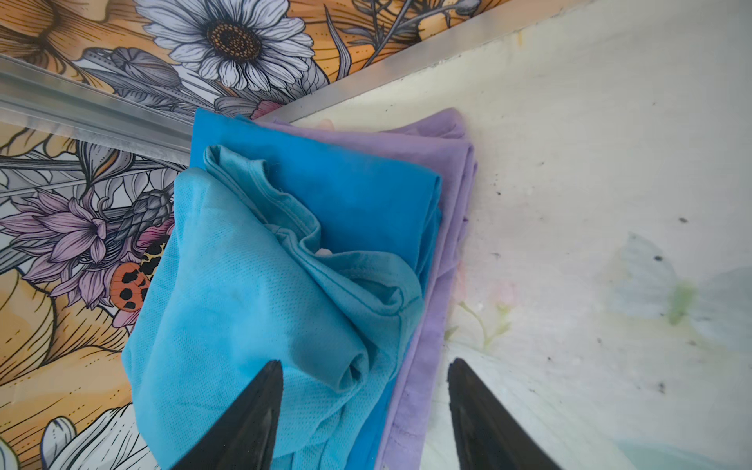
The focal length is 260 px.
<question>How far does the cloth seen at (288, 294) sit to either side of the jaws in millimeters?</question>
<answer>left: 33 mm</answer>
<question>Per the end effector's camera, does it need to go up or down to point at the cloth seen at (288, 294)?</question>
<answer>up</answer>
<question>find the forward offset of the cloth seen at (288, 294) from the fingertips along the gripper's axis
[millimeters]</question>
<answer>29 mm</answer>
